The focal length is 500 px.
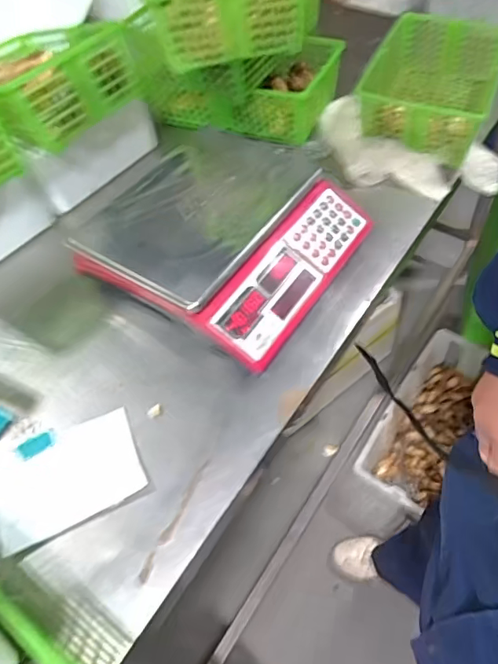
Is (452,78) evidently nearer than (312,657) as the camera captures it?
Yes

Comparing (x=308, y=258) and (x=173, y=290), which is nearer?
(x=173, y=290)

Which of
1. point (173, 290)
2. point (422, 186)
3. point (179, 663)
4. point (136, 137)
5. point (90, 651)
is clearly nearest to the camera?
point (90, 651)

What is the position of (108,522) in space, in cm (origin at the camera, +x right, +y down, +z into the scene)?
(-14.4, 20.3, 57.5)

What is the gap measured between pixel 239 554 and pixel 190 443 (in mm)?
699

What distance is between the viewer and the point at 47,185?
0.81m

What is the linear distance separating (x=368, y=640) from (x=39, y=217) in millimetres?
1108

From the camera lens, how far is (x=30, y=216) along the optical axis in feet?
2.67

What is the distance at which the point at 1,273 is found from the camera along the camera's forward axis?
81.9 cm

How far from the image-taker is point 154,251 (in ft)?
2.14

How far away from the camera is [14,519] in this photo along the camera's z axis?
0.59 meters

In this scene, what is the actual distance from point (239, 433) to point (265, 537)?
717 mm

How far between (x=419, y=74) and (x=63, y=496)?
3.112 feet

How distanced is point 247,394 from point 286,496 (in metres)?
0.74

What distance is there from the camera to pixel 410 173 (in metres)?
0.80

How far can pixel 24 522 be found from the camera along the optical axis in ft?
1.92

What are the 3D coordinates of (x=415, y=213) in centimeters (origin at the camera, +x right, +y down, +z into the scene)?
(27.7, -19.7, 78.2)

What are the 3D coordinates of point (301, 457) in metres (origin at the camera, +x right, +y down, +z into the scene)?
(0.150, 0.333, 1.343)

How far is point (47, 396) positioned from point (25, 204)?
312 mm

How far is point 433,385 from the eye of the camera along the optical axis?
135.5cm

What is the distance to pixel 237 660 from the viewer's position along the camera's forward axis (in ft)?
3.53

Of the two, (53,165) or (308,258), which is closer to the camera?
(308,258)

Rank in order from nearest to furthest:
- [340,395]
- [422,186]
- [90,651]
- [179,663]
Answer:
[90,651] < [422,186] < [179,663] < [340,395]
